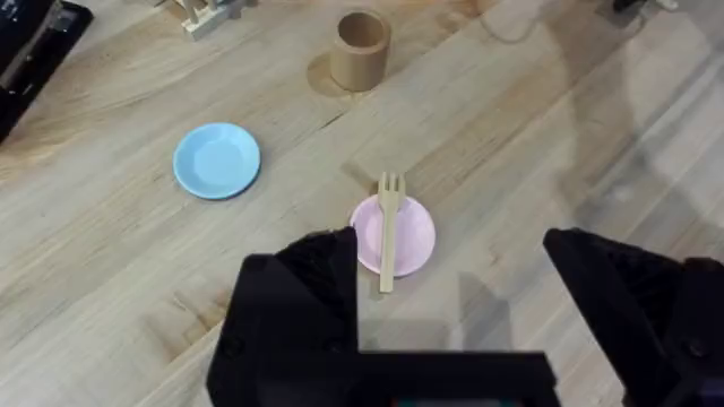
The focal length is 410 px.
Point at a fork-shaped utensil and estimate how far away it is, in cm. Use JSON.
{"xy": [388, 230], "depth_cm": 37.4}
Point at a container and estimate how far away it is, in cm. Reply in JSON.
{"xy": [361, 50], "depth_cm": 38.6}
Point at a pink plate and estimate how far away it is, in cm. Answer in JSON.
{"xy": [413, 240], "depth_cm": 37.7}
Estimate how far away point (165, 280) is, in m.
0.354
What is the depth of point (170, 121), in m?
0.409
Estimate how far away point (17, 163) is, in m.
0.382
